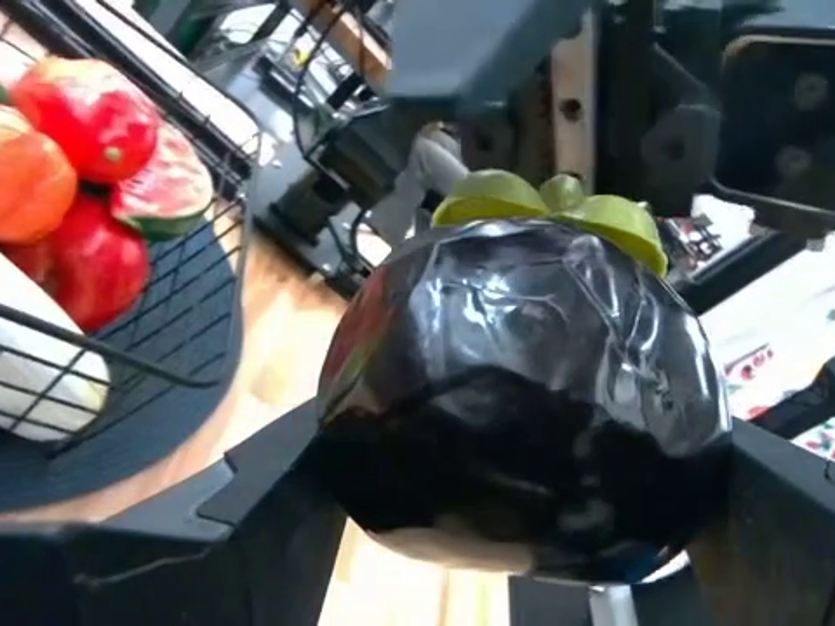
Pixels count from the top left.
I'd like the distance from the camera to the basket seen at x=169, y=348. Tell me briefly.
Close to 16.1 in.
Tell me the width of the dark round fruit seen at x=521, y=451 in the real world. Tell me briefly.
Probably around 2.3 in.
